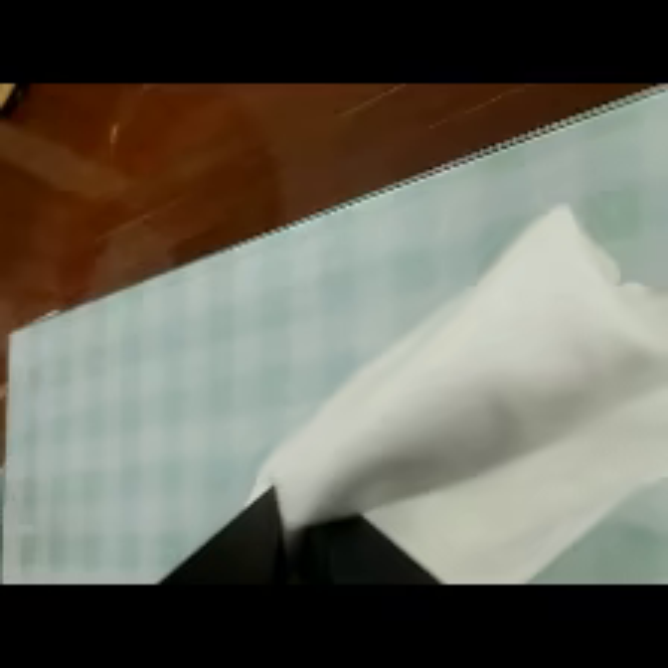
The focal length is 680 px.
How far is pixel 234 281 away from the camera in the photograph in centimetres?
72.6

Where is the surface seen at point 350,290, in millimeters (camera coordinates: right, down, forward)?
(55, -73, 624)

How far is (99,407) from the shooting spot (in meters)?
0.873

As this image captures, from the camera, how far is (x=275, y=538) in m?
0.160

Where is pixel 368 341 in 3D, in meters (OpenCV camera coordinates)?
(0.070, -0.026, 0.608)

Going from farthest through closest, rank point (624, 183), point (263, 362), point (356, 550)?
point (263, 362)
point (624, 183)
point (356, 550)

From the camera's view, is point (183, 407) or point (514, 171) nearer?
point (514, 171)

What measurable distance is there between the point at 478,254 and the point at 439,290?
0.139ft

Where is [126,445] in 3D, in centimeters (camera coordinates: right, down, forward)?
(-19.8, 9.1, 82.7)

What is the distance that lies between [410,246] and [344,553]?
47.0 cm

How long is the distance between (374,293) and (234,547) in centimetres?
48.0

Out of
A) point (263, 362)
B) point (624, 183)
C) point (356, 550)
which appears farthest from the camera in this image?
point (263, 362)

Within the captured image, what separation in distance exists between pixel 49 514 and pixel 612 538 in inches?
28.27

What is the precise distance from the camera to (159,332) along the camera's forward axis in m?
0.806

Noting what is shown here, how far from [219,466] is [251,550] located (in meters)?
0.575

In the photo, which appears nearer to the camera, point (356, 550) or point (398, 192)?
point (356, 550)

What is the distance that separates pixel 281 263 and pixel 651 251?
336mm

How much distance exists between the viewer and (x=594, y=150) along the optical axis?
1.614ft

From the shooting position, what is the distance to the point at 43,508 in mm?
938

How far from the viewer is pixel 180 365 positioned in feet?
2.542

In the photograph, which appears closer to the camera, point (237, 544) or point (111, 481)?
point (237, 544)

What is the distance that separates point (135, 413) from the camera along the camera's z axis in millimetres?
823

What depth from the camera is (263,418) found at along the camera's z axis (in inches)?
26.83
